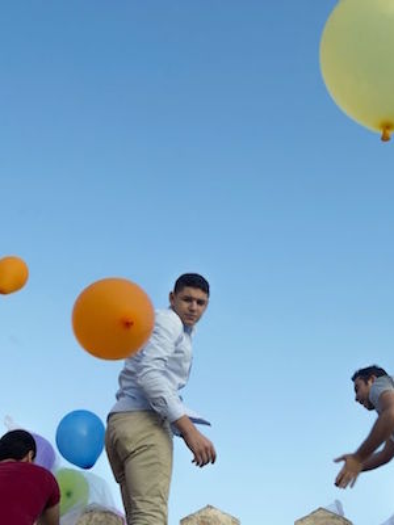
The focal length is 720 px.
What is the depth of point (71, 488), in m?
4.602
